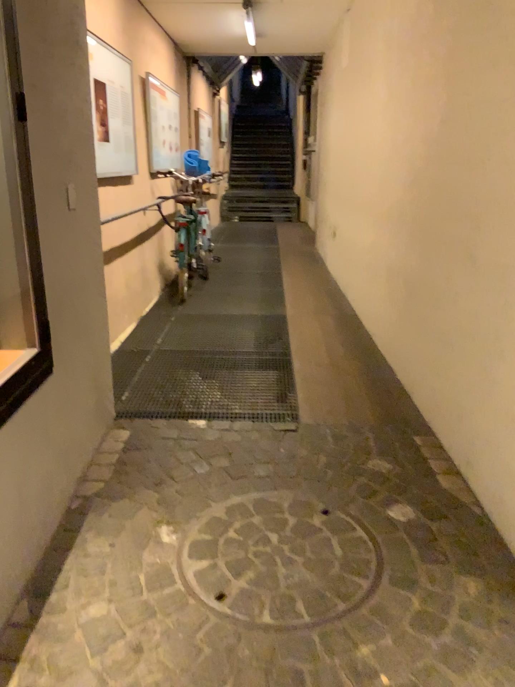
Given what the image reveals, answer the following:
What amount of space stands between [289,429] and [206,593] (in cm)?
114

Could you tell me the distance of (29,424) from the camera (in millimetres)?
1690

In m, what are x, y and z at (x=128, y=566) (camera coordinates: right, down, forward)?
(-0.40, 0.72, 1.79)

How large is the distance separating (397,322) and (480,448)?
1.42 meters

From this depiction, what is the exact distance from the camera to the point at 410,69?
3.25 metres

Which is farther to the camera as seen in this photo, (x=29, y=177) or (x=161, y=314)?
(x=161, y=314)

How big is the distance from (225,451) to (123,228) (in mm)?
2368

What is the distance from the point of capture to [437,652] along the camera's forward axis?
1.50 metres

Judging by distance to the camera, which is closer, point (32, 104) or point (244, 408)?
point (32, 104)

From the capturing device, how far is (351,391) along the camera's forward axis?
3.19 metres

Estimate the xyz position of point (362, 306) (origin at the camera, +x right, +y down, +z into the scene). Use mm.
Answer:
(864, -245, 4656)

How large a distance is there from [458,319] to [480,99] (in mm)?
866

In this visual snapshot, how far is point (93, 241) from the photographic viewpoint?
2.25 m

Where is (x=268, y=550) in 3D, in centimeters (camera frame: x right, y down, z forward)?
(4, 70, 187)

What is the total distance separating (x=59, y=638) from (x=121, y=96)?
3.57 metres

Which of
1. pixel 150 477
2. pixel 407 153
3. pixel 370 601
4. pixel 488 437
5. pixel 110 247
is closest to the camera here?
pixel 370 601

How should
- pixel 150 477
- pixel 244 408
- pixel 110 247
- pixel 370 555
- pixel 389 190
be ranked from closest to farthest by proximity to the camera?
1. pixel 370 555
2. pixel 150 477
3. pixel 244 408
4. pixel 389 190
5. pixel 110 247

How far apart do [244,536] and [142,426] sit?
969 mm

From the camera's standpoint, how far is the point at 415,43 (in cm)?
314

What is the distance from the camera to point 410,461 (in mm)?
2438

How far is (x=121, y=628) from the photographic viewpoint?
156 centimetres

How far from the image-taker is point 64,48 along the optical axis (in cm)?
187

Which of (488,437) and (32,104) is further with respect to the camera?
(488,437)
